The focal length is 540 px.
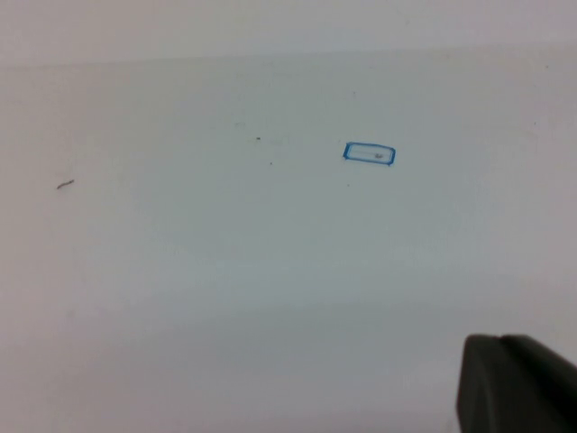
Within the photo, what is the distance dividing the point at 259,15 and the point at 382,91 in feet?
0.440

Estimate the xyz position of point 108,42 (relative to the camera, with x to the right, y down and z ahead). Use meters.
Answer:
(-0.160, -0.167, 0.511)

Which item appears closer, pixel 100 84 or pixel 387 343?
pixel 387 343

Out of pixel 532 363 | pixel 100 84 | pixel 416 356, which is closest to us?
pixel 532 363

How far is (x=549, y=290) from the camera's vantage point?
1.103 feet

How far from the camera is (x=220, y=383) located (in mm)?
293

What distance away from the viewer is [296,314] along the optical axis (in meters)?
0.324

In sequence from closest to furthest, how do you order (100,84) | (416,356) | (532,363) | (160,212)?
(532,363) → (416,356) → (160,212) → (100,84)

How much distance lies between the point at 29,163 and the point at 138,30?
0.552 ft

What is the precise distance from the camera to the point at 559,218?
37.6 centimetres

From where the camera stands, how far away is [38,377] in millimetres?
294

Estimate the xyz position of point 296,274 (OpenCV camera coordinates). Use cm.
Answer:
(0.9, 3.3, 34.5)

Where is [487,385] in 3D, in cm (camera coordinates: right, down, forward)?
(3.6, 2.8, 9.5)

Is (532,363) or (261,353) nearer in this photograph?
(532,363)

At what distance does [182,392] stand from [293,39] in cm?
35.8

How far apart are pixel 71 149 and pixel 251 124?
145 millimetres

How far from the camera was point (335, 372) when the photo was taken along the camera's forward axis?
298mm

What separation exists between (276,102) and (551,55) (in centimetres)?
27.3

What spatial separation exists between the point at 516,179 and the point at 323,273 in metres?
0.171

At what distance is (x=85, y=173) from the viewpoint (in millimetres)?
413

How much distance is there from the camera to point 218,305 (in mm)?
328

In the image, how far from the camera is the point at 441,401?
0.286 meters

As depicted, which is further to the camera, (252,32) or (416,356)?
(252,32)
